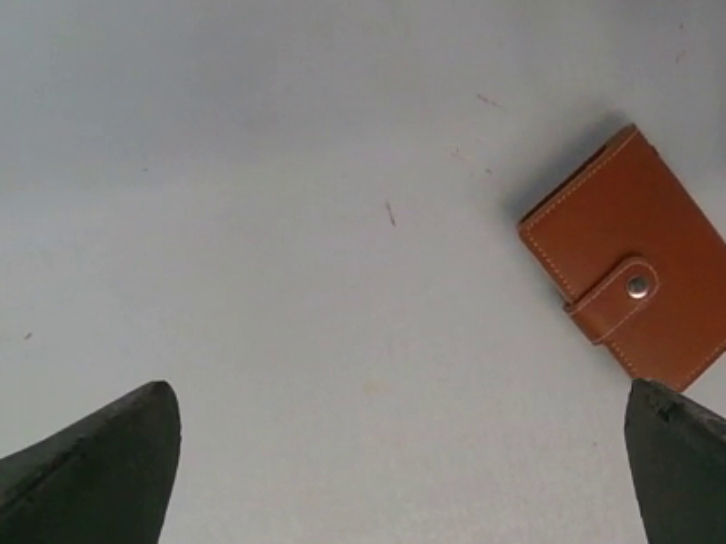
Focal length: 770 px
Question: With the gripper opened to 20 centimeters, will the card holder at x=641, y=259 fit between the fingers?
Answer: Yes.

